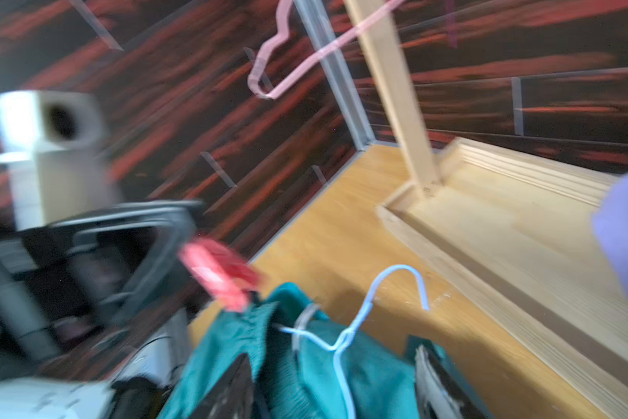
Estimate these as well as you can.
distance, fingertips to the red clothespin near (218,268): 0.075 m
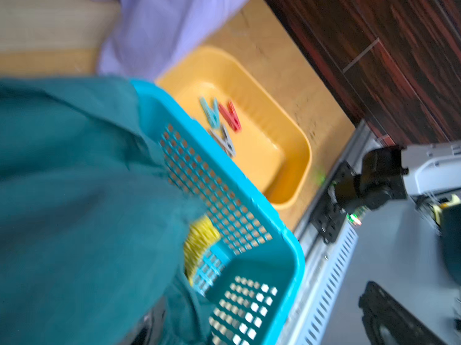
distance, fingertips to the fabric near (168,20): 0.252 m
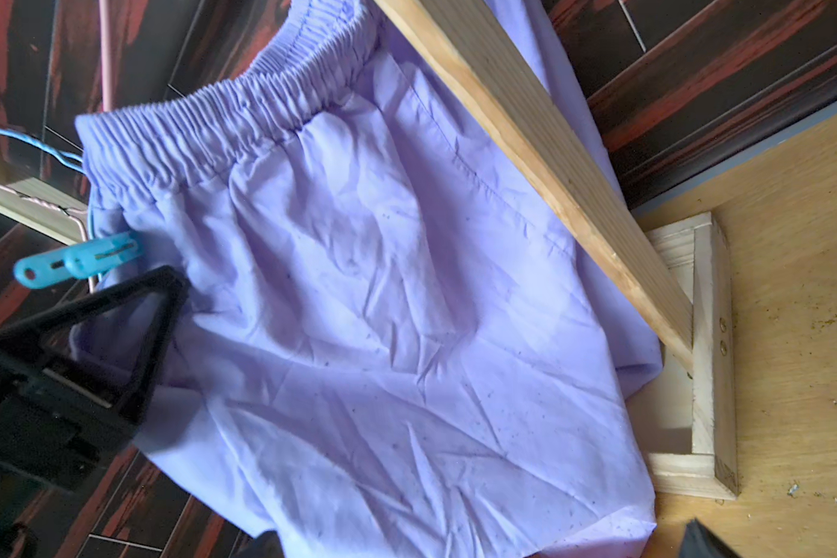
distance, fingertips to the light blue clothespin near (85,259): 0.229 m
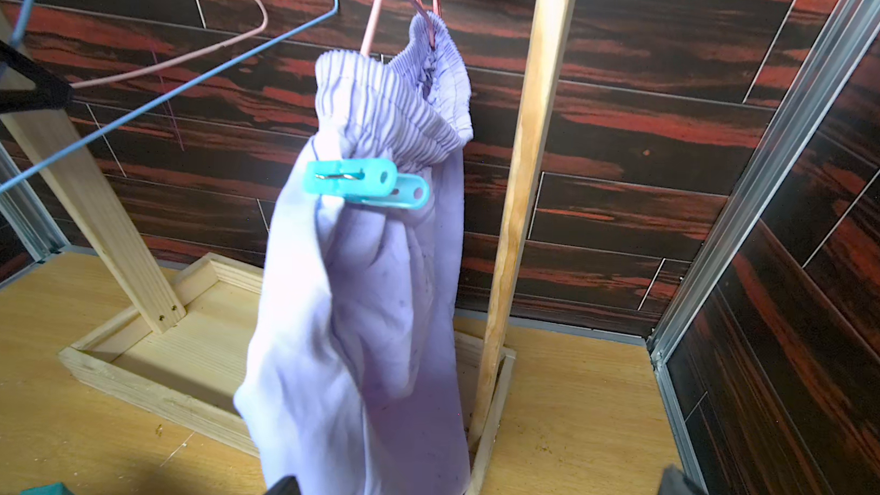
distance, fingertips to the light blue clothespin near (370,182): 0.116 m
